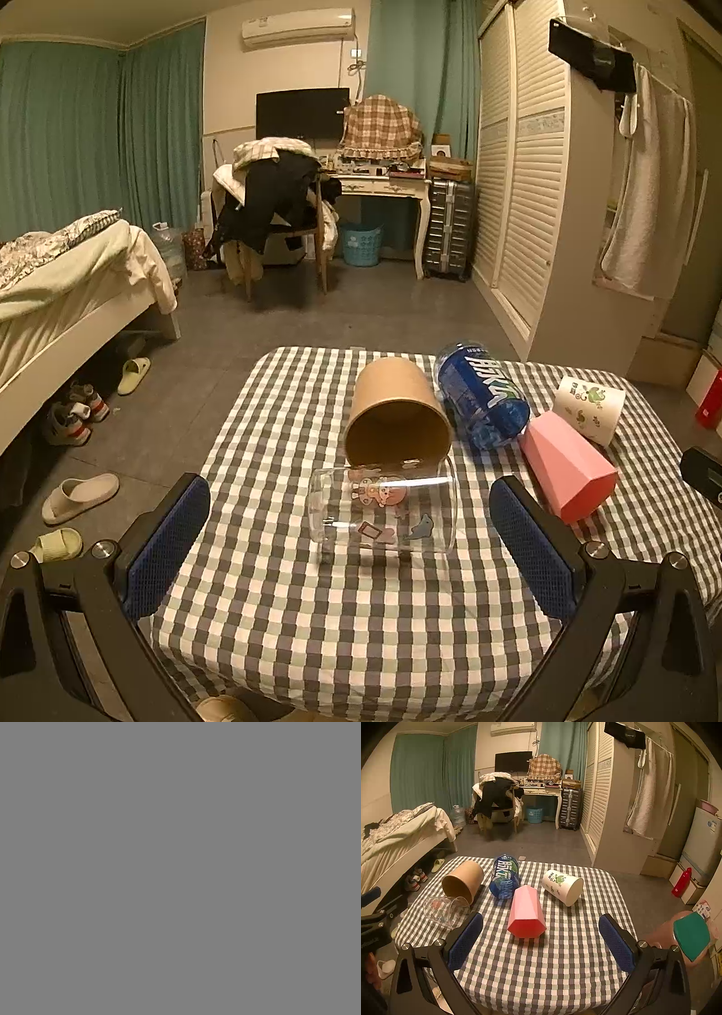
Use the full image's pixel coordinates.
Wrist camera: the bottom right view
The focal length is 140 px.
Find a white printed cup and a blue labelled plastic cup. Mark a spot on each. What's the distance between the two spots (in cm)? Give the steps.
White printed cup: pixel (562, 886), depth ~ 29.0 cm
Blue labelled plastic cup: pixel (504, 877), depth ~ 28.8 cm
Offset in the image plane ~ 12.5 cm
Depth offset = 29.0 - 28.8 = 0.2 cm
Distance = sqrt(offset in the image plane**2 + depth offset**2) = sqrt(12.5**2 + 0.2**2) = 12.5 cm
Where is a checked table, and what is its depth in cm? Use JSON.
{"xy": [541, 965], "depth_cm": 20.1}
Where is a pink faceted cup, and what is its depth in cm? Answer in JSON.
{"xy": [526, 913], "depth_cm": 22.2}
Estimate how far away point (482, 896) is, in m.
0.32
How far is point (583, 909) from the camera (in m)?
0.31
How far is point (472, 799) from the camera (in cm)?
258.8
